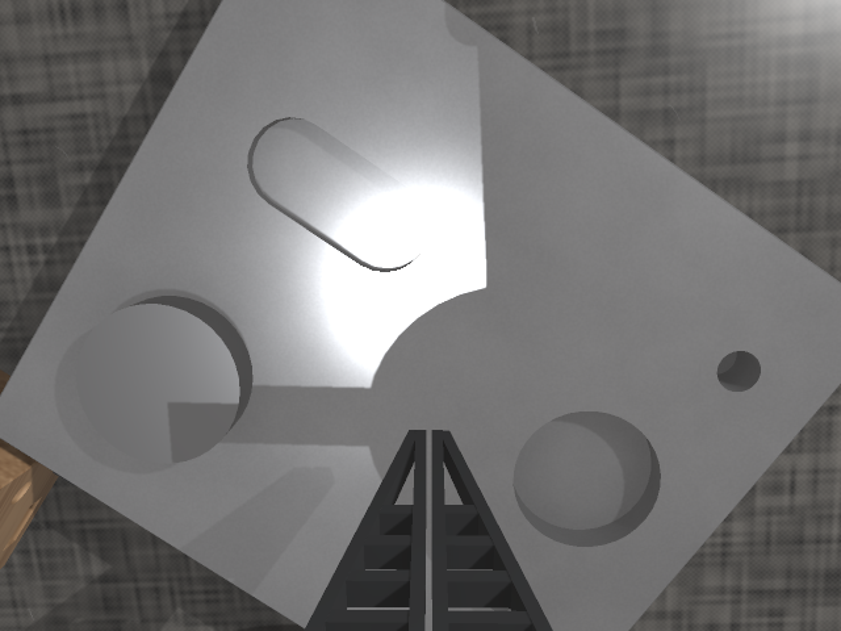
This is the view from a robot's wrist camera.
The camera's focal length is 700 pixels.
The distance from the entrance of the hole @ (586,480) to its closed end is 0.01 meters.
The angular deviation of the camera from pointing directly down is 12°.
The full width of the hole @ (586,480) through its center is 0.04 meters.
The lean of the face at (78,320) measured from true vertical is 90°.
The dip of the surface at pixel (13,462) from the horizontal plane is 90°.
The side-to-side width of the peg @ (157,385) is 0.04 meters.
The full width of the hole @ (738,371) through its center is 0.01 meters.
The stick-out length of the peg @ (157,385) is 0.01 meters.
